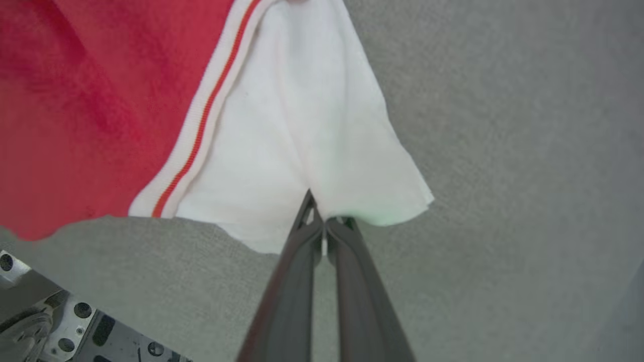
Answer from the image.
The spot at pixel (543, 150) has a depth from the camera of seventeen centimetres.
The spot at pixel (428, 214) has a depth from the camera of seventeen centimetres.
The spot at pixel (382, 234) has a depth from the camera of sixteen centimetres.
